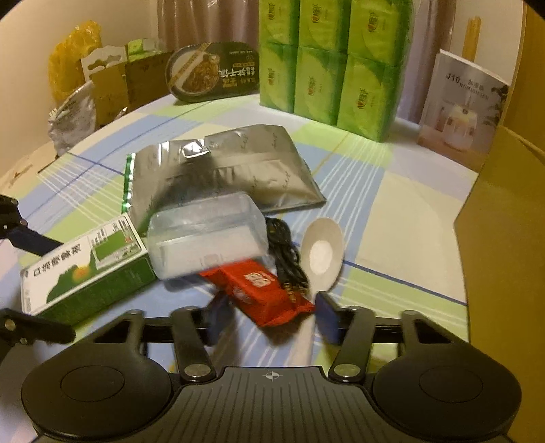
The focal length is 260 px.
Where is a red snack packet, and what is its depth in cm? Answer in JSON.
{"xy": [262, 286], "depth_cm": 15.2}
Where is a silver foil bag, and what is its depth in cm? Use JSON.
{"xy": [221, 170], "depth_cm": 20.0}
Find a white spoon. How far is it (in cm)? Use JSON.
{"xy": [322, 256], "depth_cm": 18.7}
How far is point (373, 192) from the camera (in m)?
0.262
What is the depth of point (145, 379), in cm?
4.9
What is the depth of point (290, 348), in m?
0.145
